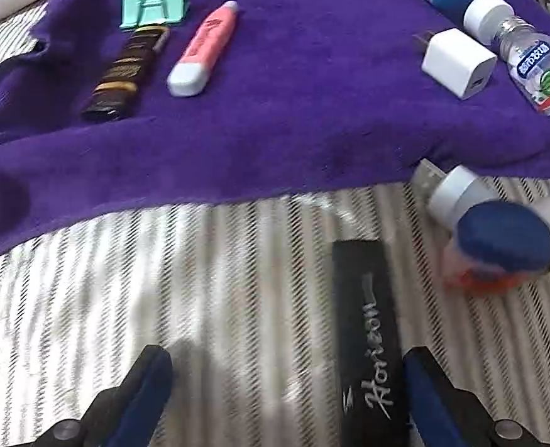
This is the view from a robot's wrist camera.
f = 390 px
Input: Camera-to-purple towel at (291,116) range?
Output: Close to 0.124 m.
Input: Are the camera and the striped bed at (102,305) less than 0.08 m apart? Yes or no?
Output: No.
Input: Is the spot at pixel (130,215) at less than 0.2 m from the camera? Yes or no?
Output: Yes.
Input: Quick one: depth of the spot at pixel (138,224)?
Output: 0.146 m.
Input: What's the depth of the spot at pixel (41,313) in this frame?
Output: The camera is 0.126 m from the spot at pixel (41,313).
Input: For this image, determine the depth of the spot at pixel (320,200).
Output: 0.149 m or so.
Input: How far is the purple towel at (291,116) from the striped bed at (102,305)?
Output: Best guess: 0.094 m.
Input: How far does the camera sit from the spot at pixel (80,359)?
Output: 0.118 m or so.
